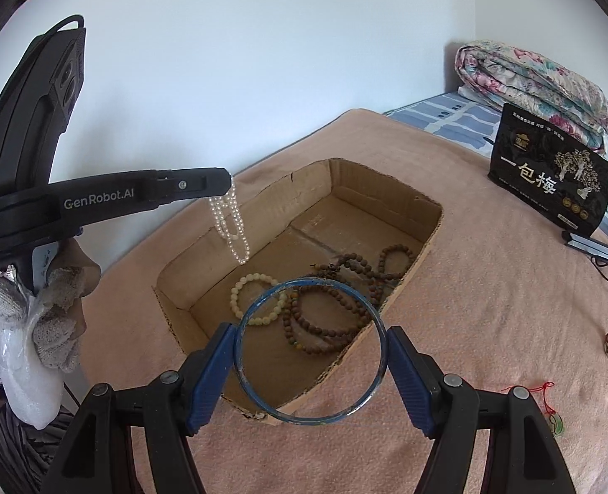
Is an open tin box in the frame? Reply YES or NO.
NO.
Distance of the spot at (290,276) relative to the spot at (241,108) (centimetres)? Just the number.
31.0
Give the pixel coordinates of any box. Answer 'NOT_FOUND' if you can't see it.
(390,203)
